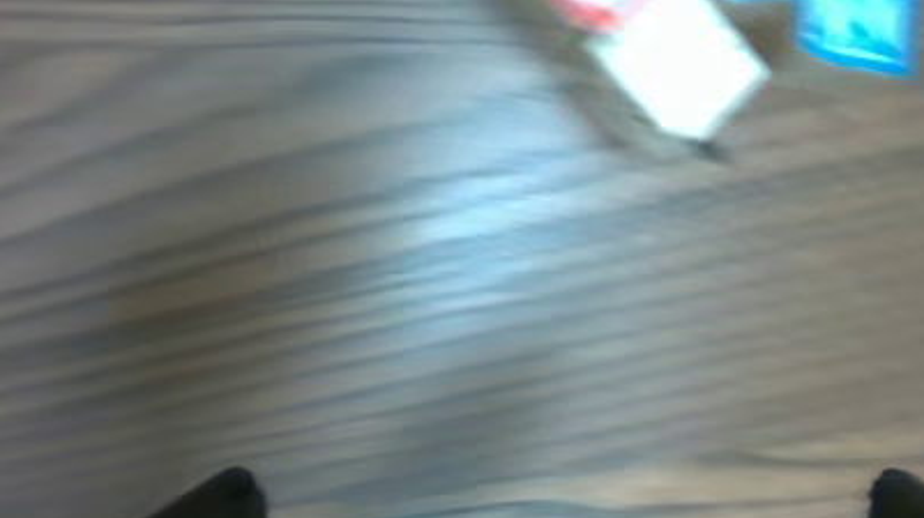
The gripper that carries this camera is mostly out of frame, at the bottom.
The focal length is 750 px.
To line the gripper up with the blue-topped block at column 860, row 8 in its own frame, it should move 8 cm to the right and 4 cm up.
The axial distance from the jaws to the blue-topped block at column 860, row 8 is 13 cm.
